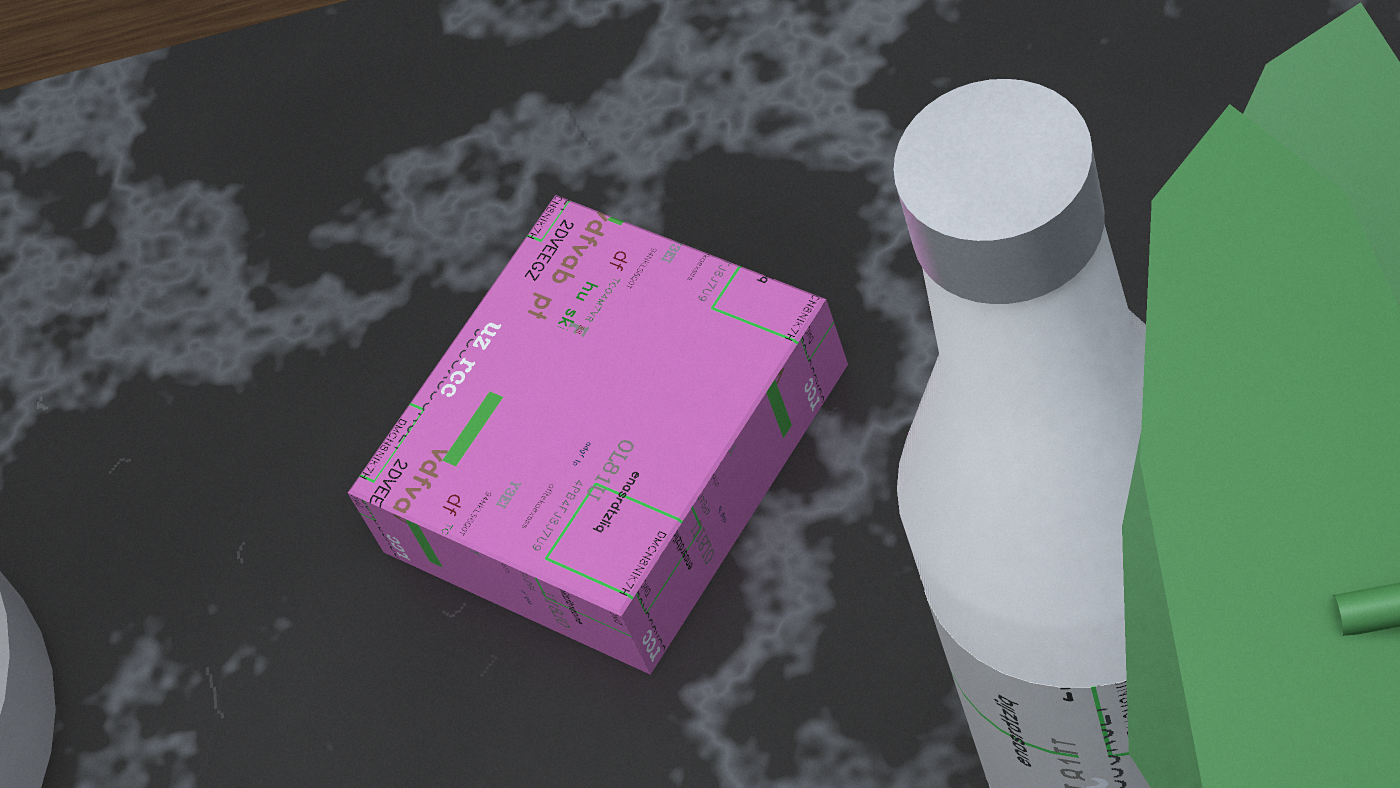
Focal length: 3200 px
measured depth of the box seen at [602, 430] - 0.716 m.
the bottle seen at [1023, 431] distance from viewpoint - 0.516 m.
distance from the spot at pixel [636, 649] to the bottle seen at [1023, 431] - 0.204 m.
